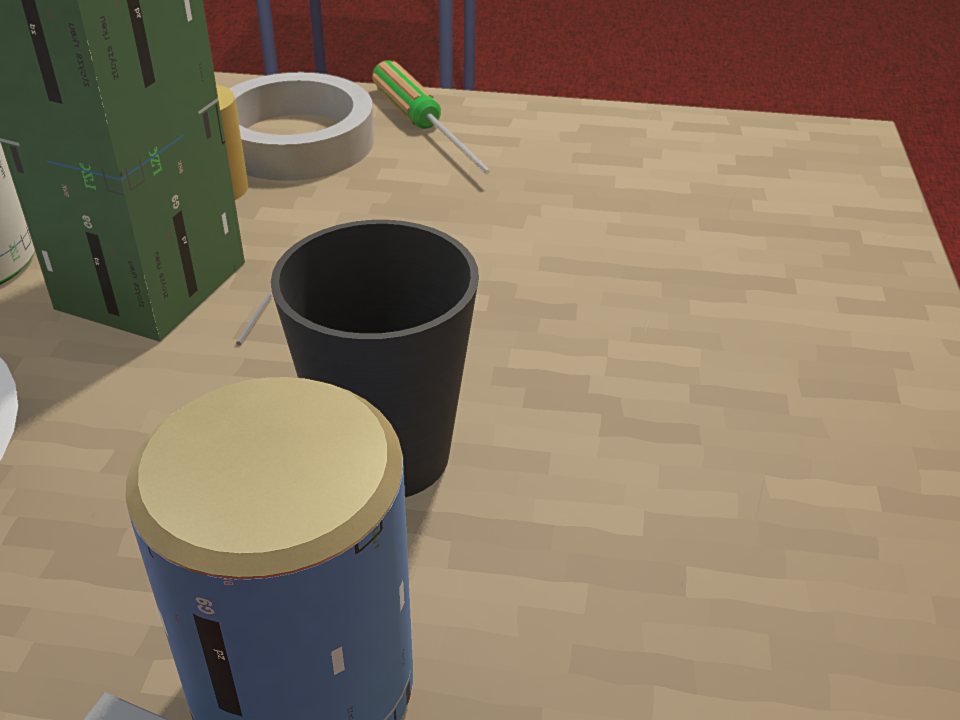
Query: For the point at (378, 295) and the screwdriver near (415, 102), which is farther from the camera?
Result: screwdriver near (415, 102)
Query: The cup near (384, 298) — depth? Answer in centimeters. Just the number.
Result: 41.3
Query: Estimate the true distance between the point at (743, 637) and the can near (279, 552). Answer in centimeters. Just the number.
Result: 18.9
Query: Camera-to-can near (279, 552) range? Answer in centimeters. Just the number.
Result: 24.7
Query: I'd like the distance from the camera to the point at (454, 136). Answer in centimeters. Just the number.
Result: 62.2
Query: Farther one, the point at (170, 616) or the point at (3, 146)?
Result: point at (3, 146)
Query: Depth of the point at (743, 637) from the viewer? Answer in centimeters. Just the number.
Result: 35.9
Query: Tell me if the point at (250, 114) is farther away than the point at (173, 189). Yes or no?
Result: yes
